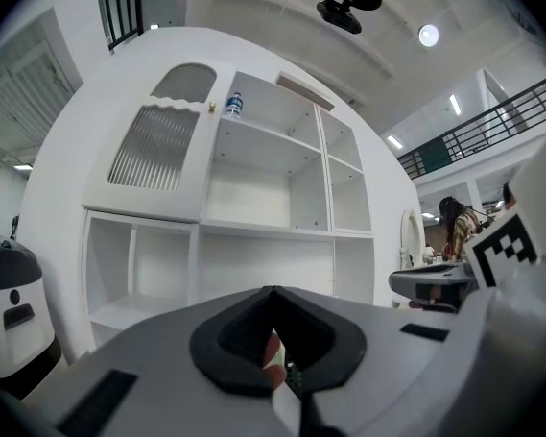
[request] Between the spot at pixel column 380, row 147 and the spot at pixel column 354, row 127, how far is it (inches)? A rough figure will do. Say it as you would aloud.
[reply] Nineteen inches
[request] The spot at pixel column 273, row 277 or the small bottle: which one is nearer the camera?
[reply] The small bottle
